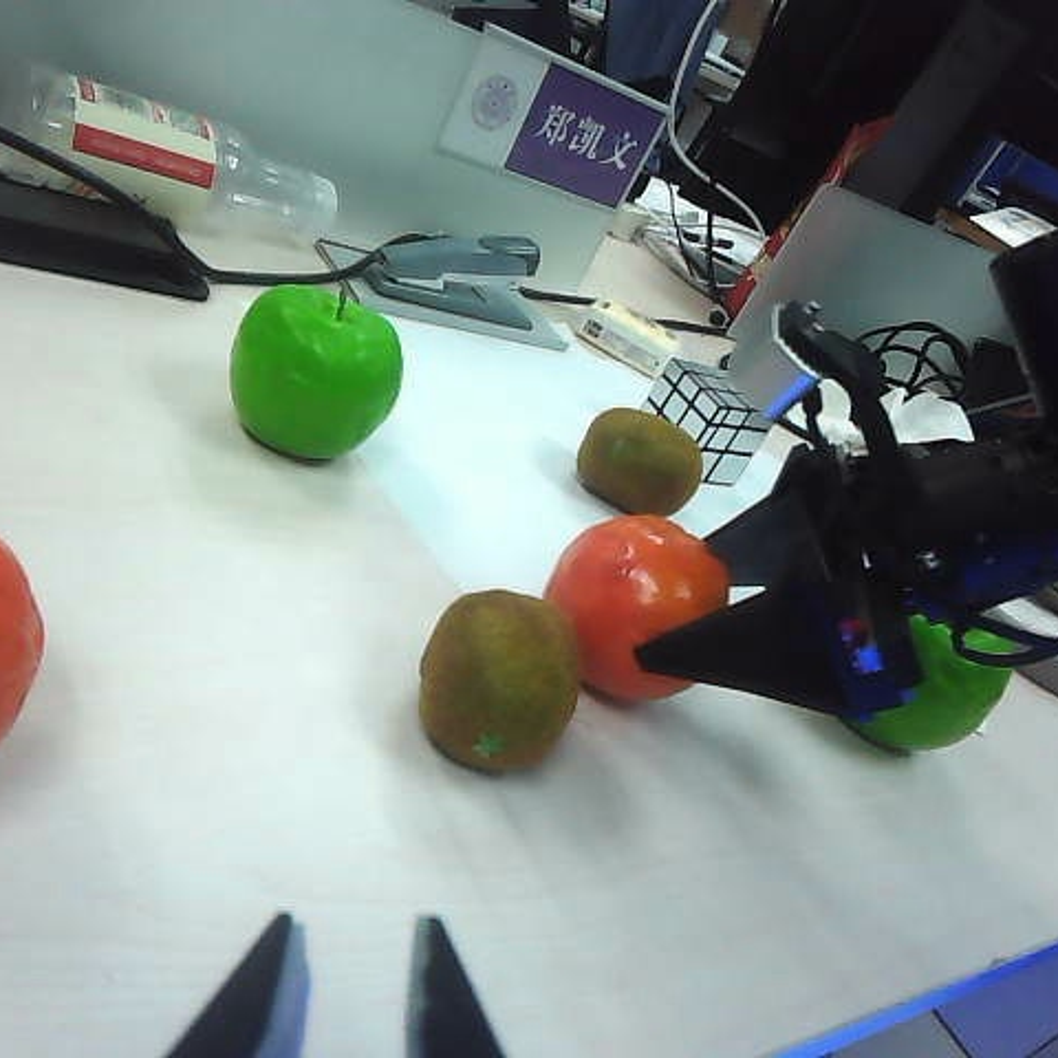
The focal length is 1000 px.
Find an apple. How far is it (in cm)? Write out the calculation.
Location: (316, 358)
Edges: (235, 344), (390, 406)
Span in the image = sqrt((390 - 235)**2 + (406 - 344)**2) = 167 px
True span ~ 7.5 cm
Depth = focal length * true span / span in the image = 1000 * 7.5 / 167 = 44.9 cm
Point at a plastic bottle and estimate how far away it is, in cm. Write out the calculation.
Location: (188, 166)
Edges: (32, 90), (318, 233)
Span in the image = sqrt((318 - 32)**2 + (233 - 90)**2) = 320 px
True span ~ 19.5 cm
Depth = focal length * true span / span in the image = 1000 * 19.5 / 320 = 60.9 cm
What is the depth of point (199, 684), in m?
0.338
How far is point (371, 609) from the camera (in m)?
0.410
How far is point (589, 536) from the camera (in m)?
0.430
